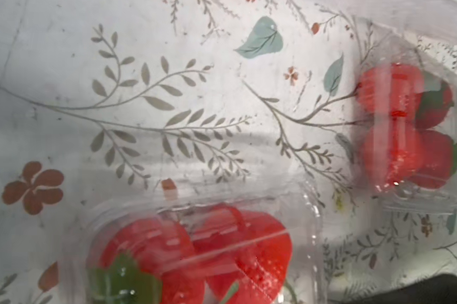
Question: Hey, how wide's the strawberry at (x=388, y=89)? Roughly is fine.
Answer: About 0.04 metres

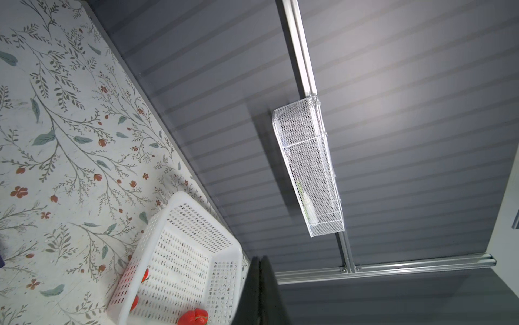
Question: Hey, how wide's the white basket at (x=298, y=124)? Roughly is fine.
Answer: About 0.11 metres

